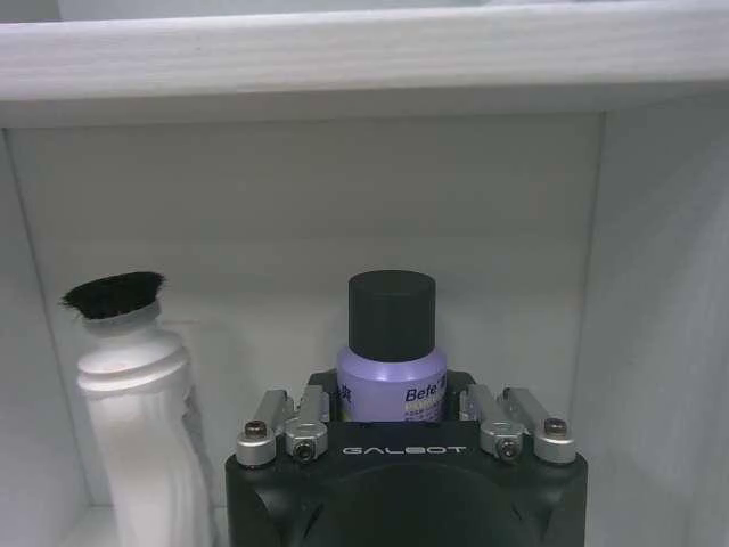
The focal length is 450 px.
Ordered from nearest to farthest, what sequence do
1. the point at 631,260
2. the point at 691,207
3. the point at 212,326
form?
the point at 691,207 < the point at 631,260 < the point at 212,326

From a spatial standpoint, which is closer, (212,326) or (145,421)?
(145,421)

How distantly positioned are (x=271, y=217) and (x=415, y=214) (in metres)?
0.064

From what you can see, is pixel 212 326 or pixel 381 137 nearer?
pixel 381 137

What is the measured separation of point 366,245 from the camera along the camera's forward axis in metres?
0.204

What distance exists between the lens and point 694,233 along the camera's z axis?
0.136 meters

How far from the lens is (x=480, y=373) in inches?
8.73

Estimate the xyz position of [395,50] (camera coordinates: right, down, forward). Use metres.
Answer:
(0.006, -0.049, 0.096)

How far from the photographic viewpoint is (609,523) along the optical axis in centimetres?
18.4

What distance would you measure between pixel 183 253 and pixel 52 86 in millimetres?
111

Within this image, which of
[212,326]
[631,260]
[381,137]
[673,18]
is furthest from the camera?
[212,326]

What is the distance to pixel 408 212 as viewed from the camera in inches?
7.86

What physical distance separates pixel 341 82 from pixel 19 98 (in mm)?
76

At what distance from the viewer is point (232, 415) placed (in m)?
0.229

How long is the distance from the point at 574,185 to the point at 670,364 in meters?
0.085

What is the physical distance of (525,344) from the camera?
21.5cm

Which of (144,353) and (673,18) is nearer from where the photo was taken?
(673,18)

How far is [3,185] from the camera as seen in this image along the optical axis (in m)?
0.194

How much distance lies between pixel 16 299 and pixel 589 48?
23.5 cm

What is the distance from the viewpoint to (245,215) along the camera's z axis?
0.663 feet

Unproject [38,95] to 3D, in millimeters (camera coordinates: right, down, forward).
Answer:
(-77, -43, 104)

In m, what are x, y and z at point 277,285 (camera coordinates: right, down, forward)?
(-0.042, 0.003, 0.209)

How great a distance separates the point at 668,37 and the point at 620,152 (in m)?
0.093
